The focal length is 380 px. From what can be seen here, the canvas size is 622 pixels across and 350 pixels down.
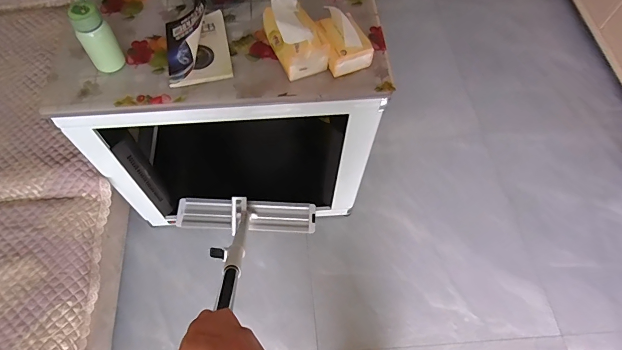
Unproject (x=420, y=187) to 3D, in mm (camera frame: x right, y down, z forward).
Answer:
(426, 52, 1531)

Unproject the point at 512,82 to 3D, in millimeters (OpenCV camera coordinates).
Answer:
(962, -441, 1913)

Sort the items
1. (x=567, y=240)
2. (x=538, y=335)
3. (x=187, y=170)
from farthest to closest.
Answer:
1. (x=187, y=170)
2. (x=567, y=240)
3. (x=538, y=335)

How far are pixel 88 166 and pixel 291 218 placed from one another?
67.1 centimetres

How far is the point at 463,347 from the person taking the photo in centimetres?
126.7

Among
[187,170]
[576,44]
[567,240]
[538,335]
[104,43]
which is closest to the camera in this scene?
[104,43]

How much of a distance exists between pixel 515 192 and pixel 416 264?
0.538m

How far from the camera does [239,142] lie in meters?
1.740

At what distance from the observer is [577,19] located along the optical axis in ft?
6.542

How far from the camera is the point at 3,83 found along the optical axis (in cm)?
120.2

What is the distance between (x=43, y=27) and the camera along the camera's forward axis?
4.384 feet

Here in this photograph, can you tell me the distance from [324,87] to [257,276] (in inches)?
31.28

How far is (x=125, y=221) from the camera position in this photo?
133.4 cm

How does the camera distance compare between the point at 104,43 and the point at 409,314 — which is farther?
the point at 409,314

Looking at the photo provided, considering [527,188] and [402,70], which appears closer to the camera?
[527,188]

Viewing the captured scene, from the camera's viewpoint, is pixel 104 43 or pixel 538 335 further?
pixel 538 335

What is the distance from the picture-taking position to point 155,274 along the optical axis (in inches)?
52.15

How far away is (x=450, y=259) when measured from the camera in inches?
55.81

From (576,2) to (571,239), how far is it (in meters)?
1.298

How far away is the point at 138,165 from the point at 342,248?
0.747 meters

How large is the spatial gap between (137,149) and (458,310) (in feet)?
3.844

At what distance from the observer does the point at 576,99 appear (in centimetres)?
177.9

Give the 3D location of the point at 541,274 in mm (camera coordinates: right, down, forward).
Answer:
(827, 361, 1426)
